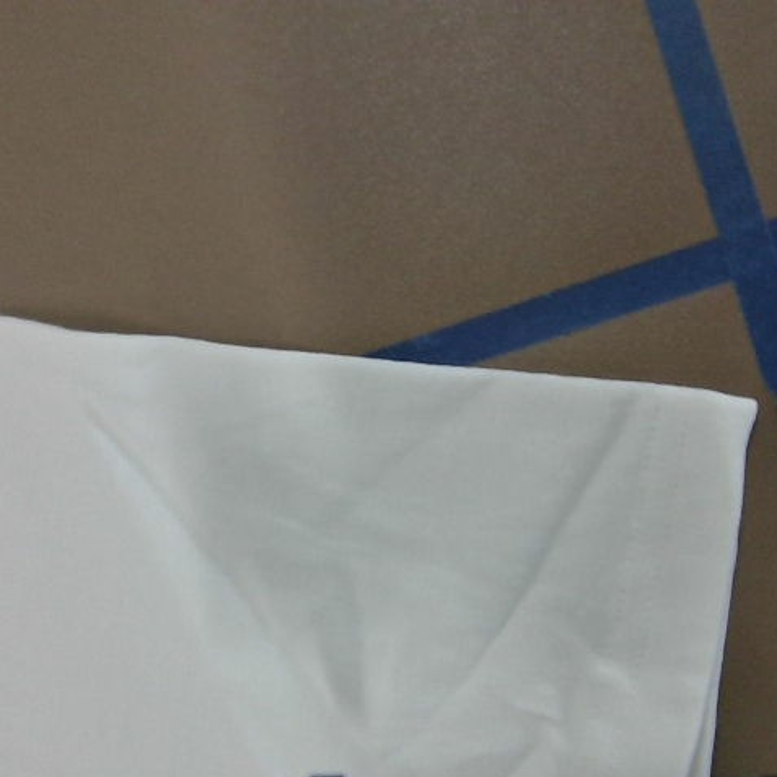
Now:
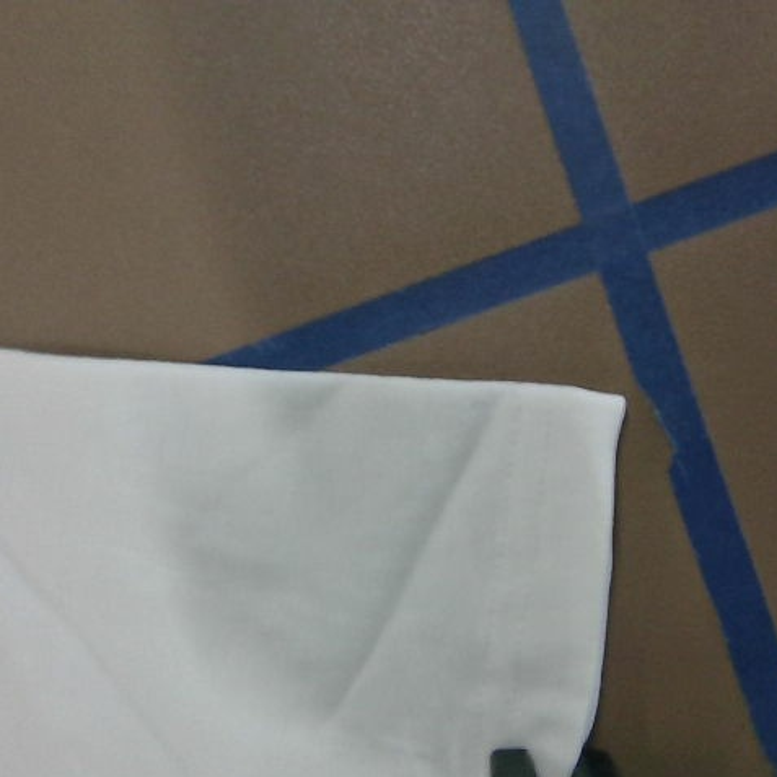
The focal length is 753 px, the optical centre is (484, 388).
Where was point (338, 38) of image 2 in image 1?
[497, 64]
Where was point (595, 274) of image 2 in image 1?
[730, 284]
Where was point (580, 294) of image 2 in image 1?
[716, 301]
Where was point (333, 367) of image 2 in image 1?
[484, 363]
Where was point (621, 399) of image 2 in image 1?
[753, 403]
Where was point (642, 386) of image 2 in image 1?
[771, 388]
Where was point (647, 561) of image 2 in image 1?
[770, 548]
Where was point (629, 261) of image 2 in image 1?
[762, 273]
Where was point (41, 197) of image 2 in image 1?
[222, 203]
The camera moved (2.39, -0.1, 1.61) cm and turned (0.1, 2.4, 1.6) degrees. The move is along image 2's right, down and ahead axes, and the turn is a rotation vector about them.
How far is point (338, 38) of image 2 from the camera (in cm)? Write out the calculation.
In image 1: (497, 64)
Lens distortion: small
Without the rotation = (497, 64) rotated by (-0.1, -2.4, -1.6) degrees = (456, 66)
Parallax in x = 456 - 338 = 118 px
Pixels from centre = 456 - 484 = -28 px
Depth = (focal length × move right - pixels from centre × move ahead) / parallax = (753 × 2.39 - (-28) × 1.61) / 118 = (1799.67 - (-45.08)) / 118 = 1844.75 / 118 = 15.6 cm
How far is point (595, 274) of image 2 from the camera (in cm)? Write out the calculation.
In image 1: (730, 284)
Lens distortion: small
Without the rotation = (730, 284) rotated by (-0.1, -2.4, -1.6) degrees = (693, 280)
Parallax in x = 693 - 595 = 98 px
Pixels from centre = 693 - 484 = 209 px
Depth = (focal length × move right - pixels from centre × move ahead) / parallax = (753 × 2.39 - 209 × 1.61) / 98 = (1799.67 - 336.49) / 98 = 1463.18 / 98 = 14.9 cm
